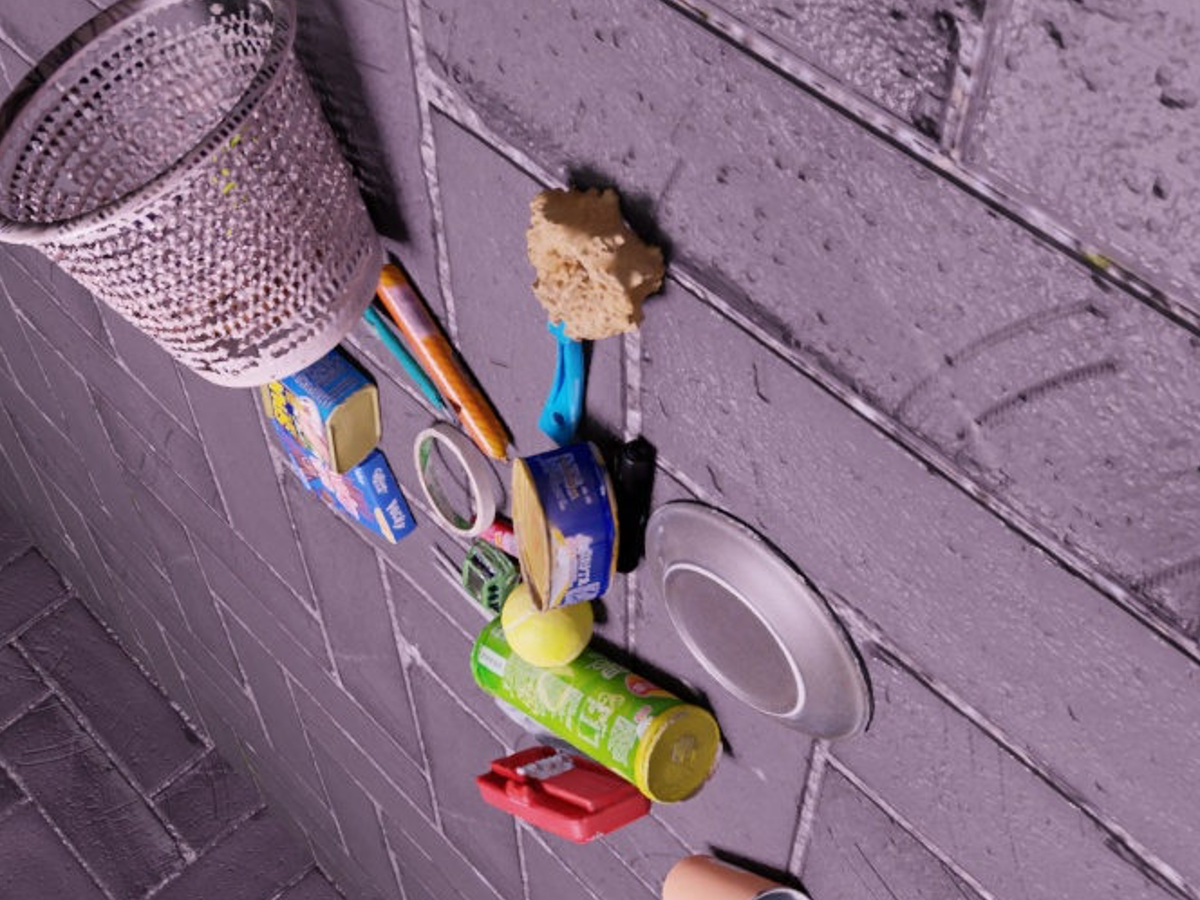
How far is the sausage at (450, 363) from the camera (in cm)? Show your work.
Opposite edges: (380, 271), (505, 462)
Actual size ≈ 15.2 cm
Apparent size = √((505 − 380)² + (462 − 271)²) = 228 px
Focal length ≈ 1660 px
Depth = focal length × actual size ÷ apparent size = 1660 × 15.2 ÷ 228 = 110.7 cm
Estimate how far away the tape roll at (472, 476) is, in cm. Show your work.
Opposite edges: (442, 424), (471, 538)
Actual size ≈ 8.6 cm
Apparent size = √((471 − 442)² + (538 − 424)²) = 118 px
Depth = focal length × actual size ÷ apparent size = 1660 × 8.6 ÷ 118 = 121.0 cm
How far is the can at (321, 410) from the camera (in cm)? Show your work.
Opposite edges: (305, 368), (356, 465)
Actual size ≈ 8.6 cm
Apparent size = √((356 − 305)² + (465 − 368)²) = 110 px
Depth = focal length × actual size ÷ apparent size = 1660 × 8.6 ÷ 110 = 129.8 cm
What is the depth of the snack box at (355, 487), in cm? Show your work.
Opposite edges: (269, 435), (413, 513)
Actual size ≈ 14.1 cm
Apparent size = √((413 − 269)² + (513 − 435)²) = 164 px
Depth = focal length × actual size ÷ apparent size = 1660 × 14.1 ÷ 164 = 142.7 cm
